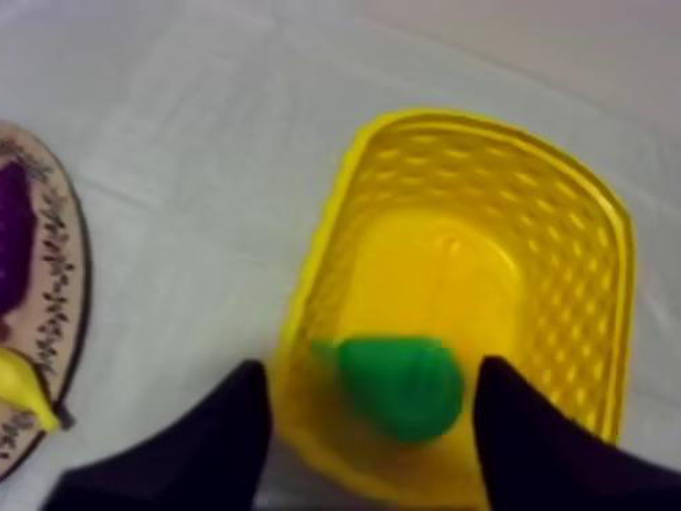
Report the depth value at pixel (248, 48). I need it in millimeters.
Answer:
414 mm
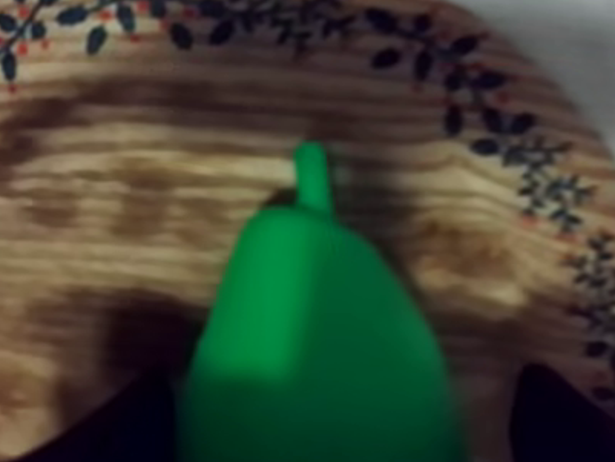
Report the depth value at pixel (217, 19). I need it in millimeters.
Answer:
138 mm
